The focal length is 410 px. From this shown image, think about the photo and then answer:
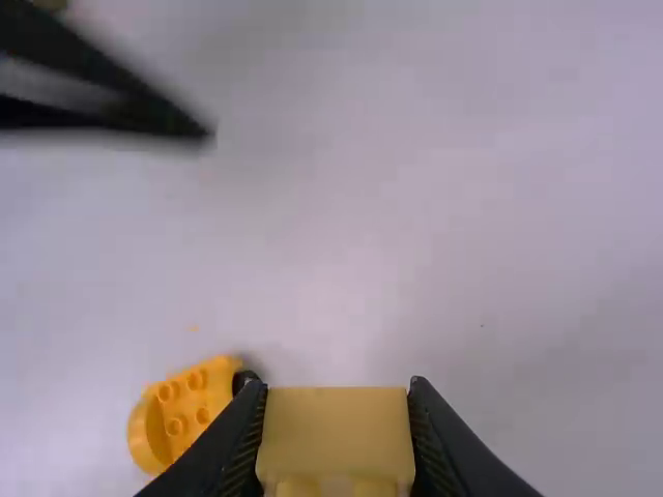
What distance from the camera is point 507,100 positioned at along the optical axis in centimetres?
19.5

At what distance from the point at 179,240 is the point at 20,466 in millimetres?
155

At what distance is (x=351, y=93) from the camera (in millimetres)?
215

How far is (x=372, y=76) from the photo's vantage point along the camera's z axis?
0.214 meters

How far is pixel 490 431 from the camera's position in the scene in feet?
0.571

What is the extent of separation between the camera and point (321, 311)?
0.656 feet

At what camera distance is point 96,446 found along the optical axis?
8.53 inches

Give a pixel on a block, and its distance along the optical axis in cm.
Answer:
(335, 431), 8.3 cm

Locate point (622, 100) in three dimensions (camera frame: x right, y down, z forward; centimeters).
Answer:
(13.2, -7.0, 18.3)

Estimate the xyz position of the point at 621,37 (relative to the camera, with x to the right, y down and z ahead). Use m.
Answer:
(0.135, -0.101, 0.188)

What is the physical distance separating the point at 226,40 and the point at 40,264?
17.6 cm

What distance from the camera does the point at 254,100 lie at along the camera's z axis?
0.228m

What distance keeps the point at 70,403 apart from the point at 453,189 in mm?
236

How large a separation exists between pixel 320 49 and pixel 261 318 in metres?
0.150

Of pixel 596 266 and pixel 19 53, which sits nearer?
pixel 19 53

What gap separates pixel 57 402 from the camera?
227 mm

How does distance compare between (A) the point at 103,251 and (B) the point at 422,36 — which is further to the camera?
(A) the point at 103,251
